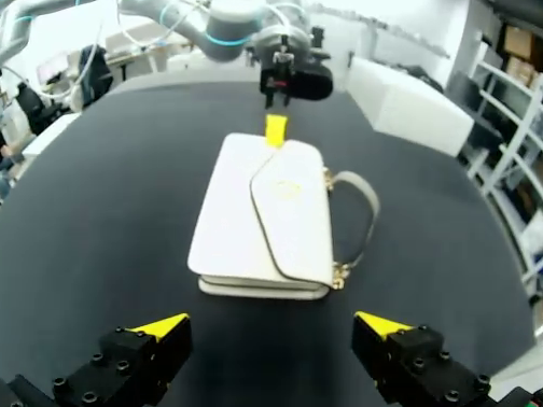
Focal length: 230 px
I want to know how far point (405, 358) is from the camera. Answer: 5.5 centimeters
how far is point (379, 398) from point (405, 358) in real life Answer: 17.8 centimeters
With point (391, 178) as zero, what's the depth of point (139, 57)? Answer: 163.7 centimeters
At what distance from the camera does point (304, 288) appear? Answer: 20.4 centimeters
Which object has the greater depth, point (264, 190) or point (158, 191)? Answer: point (158, 191)
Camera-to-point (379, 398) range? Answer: 14.6 centimeters
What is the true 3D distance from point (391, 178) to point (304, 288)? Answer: 30.6 centimeters
